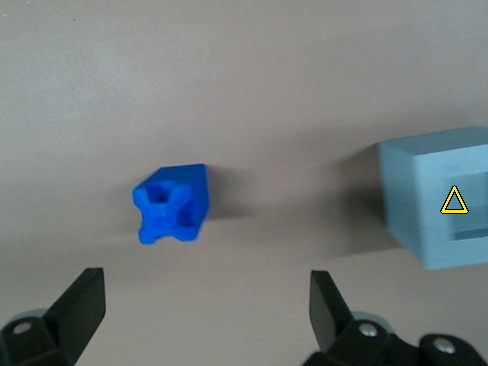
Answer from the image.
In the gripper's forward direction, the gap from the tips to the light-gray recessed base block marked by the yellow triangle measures 0.11 m.
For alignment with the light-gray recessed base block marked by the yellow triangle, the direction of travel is right.
